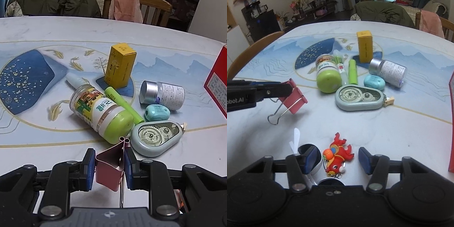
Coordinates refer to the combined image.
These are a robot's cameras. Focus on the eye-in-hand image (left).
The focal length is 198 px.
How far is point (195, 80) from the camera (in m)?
0.43
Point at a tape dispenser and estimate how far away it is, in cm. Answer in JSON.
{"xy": [154, 138], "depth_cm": 26.2}
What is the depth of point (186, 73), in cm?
45.1
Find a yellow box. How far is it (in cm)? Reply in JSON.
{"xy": [120, 67], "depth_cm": 31.7}
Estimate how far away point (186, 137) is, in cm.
29.3
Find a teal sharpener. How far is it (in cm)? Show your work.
Location: (157, 113)
Edges: (144, 112), (170, 112)
Span in the image = 170 - 144 = 26 px
Physical span ≈ 4.1 cm
Distance = focal length × physical span / span in the image = 198 × 4.1 / 26 = 31.2 cm
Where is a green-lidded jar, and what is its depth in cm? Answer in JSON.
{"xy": [101, 110], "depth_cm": 24.1}
